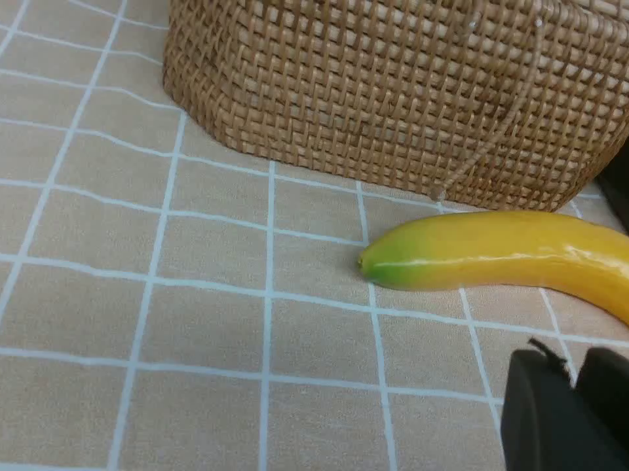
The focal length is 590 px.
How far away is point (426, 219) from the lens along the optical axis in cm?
28.4

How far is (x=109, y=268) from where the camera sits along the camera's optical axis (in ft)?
0.738

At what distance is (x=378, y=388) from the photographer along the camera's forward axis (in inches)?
8.76

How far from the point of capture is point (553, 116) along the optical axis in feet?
0.939

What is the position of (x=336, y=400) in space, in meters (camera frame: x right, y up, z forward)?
(0.008, -0.060, 0.214)

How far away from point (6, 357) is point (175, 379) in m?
0.052

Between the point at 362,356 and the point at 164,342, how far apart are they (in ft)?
0.245

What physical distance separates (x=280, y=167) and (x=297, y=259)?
0.057m

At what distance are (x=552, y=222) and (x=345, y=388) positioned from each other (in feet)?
0.487

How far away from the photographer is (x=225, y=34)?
26.8 centimetres

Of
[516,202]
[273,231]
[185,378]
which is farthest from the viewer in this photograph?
[516,202]

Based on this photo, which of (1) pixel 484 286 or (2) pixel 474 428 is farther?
(1) pixel 484 286

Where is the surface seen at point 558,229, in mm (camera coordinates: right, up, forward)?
(122, 3, 294)

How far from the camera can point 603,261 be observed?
291mm

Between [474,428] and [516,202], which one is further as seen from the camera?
[516,202]

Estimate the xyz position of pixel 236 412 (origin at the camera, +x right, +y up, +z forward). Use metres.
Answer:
(-0.026, -0.060, 0.200)

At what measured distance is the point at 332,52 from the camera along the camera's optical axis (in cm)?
26.7

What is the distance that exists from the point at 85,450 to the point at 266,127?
0.525ft

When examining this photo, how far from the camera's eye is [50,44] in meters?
0.304

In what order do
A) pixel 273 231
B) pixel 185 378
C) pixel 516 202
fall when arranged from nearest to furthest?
pixel 185 378 < pixel 273 231 < pixel 516 202

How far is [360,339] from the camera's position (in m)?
0.236

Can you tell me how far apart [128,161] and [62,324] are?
0.086m

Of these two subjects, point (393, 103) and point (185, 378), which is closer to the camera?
point (185, 378)
